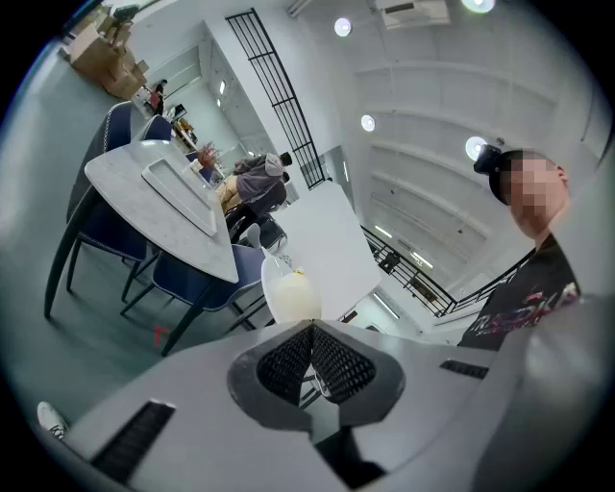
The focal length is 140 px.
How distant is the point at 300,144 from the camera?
13.104 ft

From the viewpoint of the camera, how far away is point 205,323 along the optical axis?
46.25 inches

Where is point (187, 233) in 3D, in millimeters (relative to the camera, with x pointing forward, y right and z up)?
(414, -416, 50)

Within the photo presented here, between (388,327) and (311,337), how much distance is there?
4493 millimetres

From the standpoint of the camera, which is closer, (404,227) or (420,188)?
(420,188)

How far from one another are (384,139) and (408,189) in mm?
1885

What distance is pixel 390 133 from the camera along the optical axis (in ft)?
11.488

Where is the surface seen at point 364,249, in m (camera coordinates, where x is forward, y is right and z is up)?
(3.163, 1.261, -0.039)

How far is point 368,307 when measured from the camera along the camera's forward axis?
12.448 ft

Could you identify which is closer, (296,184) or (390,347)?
(390,347)

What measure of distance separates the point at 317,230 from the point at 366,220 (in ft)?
14.139

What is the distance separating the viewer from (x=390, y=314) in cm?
356.6

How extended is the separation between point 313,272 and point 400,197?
4.536 metres

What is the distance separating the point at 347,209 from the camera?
3851mm

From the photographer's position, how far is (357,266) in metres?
2.987

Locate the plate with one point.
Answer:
(292, 294)

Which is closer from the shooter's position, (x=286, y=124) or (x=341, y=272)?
(x=341, y=272)

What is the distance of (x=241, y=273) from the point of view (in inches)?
28.33
